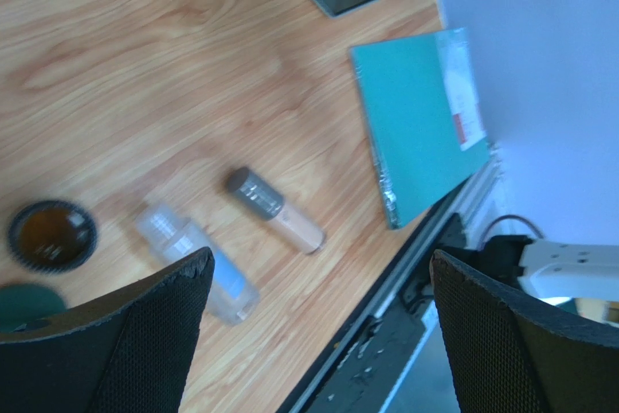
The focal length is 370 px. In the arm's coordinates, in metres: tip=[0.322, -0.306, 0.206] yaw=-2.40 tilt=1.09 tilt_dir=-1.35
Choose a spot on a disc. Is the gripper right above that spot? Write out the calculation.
Disc: at (11, 308)
Spot straight below the gripper: (169, 235)
Gap right in the image ≈ -0.084 m
Gap up in the image ≈ -0.044 m
Image right, in the arm's axes = (cos(yaw), sin(yaw)) = (cos(-2.40), sin(-2.40)) = (-0.737, -0.675)
Image up, in the arm's axes = (-sin(yaw), cos(yaw)) = (0.675, -0.737)
Move = gap right × image right + gap up × image up = -0.084 × (-0.737, -0.675) + (-0.044) × (0.675, -0.737) = (0.032, 0.089) m
New position = tip + move = (0.322, -0.306) + (0.032, 0.089) = (0.354, -0.217) m
Length of the move = √(0.032² + 0.089²) = 0.095 m
Lined up (within 0.02 m)? 0.095 ≥ 0.02, so no
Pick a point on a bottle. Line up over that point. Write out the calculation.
Bottle: at (227, 281)
Spot straight below the gripper: (169, 235)
Gap right in the image ≈ 0.045 m
Gap up in the image ≈ -0.037 m
Image right, in the arm's axes = (cos(yaw), sin(yaw)) = (cos(-2.40), sin(-2.40)) = (-0.737, -0.675)
Image up, in the arm's axes = (-sin(yaw), cos(yaw)) = (0.675, -0.737)
Move = gap right × image right + gap up × image up = 0.045 × (-0.737, -0.675) + (-0.037) × (0.675, -0.737) = (-0.058, -0.003) m
New position = tip + move = (0.322, -0.306) + (-0.058, -0.003) = (0.264, -0.309) m
Length of the move = √((-0.058)² + (-0.003)²) = 0.058 m
Lined up before moving (within 0.02 m)? 0.058 ≥ 0.02, so no
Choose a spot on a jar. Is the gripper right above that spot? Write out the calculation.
Jar: at (53, 236)
Spot straight below the gripper: (169, 235)
Gap right in the image ≈ -0.067 m
Gap up in the image ≈ 0.002 m
Image right, in the arm's axes = (cos(yaw), sin(yaw)) = (cos(-2.40), sin(-2.40)) = (-0.737, -0.675)
Image up, in the arm's axes = (-sin(yaw), cos(yaw)) = (0.675, -0.737)
Move = gap right × image right + gap up × image up = -0.067 × (-0.737, -0.675) + 0.002 × (0.675, -0.737) = (0.051, 0.044) m
New position = tip + move = (0.322, -0.306) + (0.051, 0.044) = (0.373, -0.262) m
Length of the move = √(0.051² + 0.044²) = 0.067 m
Lined up (within 0.02 m)? 0.067 ≥ 0.02, so no
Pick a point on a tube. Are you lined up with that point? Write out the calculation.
Tube: at (275, 209)
Spot straight below the gripper: (169, 235)
Gap right in the image ≈ 0.101 m
Gap up in the image ≈ 0.020 m
Image right, in the arm's axes = (cos(yaw), sin(yaw)) = (cos(-2.40), sin(-2.40)) = (-0.737, -0.675)
Image up, in the arm's axes = (-sin(yaw), cos(yaw)) = (0.675, -0.737)
Move = gap right × image right + gap up × image up = 0.101 × (-0.737, -0.675) + 0.020 × (0.675, -0.737) = (-0.061, -0.083) m
New position = tip + move = (0.322, -0.306) + (-0.061, -0.083) = (0.261, -0.389) m
Length of the move = √((-0.061)² + (-0.083)²) = 0.103 m
Lined up (within 0.02 m)? 0.103 ≥ 0.02, so no
